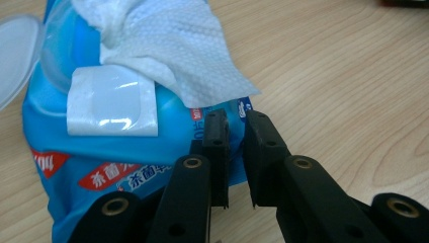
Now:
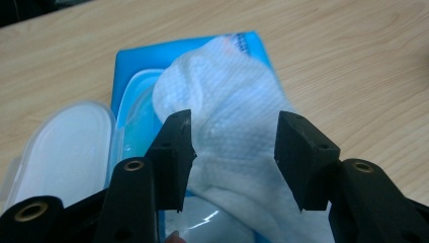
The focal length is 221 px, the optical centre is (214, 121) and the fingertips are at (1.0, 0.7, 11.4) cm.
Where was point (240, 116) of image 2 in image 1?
[158, 11]
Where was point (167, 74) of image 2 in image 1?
out of view
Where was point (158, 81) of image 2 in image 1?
out of view
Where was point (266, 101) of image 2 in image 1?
[183, 1]
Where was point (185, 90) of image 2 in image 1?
out of view
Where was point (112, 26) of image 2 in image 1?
out of view
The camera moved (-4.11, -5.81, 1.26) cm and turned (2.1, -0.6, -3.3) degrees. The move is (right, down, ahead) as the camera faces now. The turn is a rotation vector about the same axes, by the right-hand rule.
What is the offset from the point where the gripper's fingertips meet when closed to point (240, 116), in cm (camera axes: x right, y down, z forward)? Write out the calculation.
Same point in image 1: (158, 11)
Lens distortion: small
Corrected for the turn = (158, 11) rotated by (-2.1, 0.6, 3.3) degrees = (167, 18)
Parallax in y = 18 − 116 = -98 px
Pixels from centre = 18 − 121 = -103 px
Depth = (focal length × move down − pixels from centre × move ahead) ÷ parallax = (221 × (-5.81) − (-103) × 1.26) ÷ (-98) = (-1284.01 − (-129.78)) ÷ (-98) = -1154.23 ÷ (-98) = 11.8 cm
Right of the camera = (x − centre x) × depth ÷ focal length = (240 − 214) × 11.8 ÷ 221 = 1.4 cm
Down from the camera = (y − centre y) × depth ÷ focal length = (116 − 121) × 11.8 ÷ 221 = -0.3 cm
Offset = (right, down, depth) − fingertips = (1.4, -0.3, 11.8) − (1.0, 0.7, 11.4) = (0.4, -1.0, 0.4) cm
Between the fingers? maybe
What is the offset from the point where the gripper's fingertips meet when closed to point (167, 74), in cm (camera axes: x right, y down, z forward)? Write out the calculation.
Same point in image 1: out of view, so can't triangulate
Estimated depth ≈ 13.5 cm
Right of the camera = (x − centre x) × depth ÷ focal length = (167 − 214) × 13.5 ÷ 221 = -2.9 cm
Down from the camera = (y − centre y) × depth ÷ focal length = (74 − 121) × 13.5 ÷ 221 = -2.9 cm
Offset = (right, down, depth) − fingertips = (-2.9, -2.9, 13.5) − (1.0, 0.7, 11.4) = (-3.9, -3.6, 2.1) cm
Between the fingers? no
